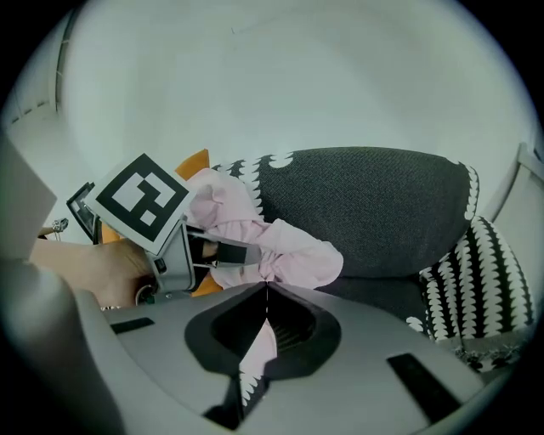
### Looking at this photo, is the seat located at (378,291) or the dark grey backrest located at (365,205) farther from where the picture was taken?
seat

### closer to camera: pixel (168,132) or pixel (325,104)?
pixel (325,104)

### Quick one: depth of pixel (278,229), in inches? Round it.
7

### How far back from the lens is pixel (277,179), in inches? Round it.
9

